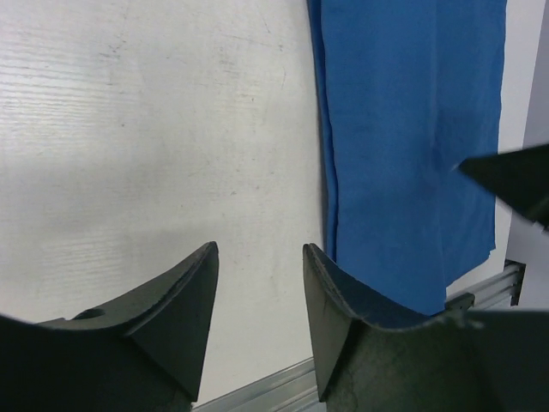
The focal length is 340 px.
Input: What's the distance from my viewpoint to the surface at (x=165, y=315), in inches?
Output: 3.0 in
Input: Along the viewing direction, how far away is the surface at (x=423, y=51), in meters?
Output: 0.392 m
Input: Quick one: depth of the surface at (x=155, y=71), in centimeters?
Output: 23.0 cm
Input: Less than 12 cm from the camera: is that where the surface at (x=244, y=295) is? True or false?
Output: false
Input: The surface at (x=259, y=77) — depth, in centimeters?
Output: 27.7 cm
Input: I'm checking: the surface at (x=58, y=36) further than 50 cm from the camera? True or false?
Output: false
